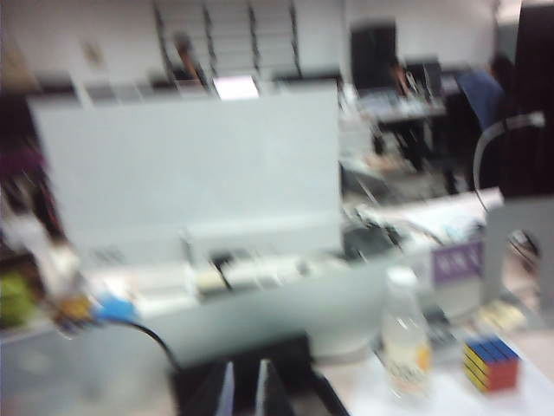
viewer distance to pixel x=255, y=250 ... 31 inches
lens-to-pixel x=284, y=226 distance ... 31 inches
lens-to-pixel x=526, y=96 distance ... 39 inches
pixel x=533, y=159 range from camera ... 40 inches
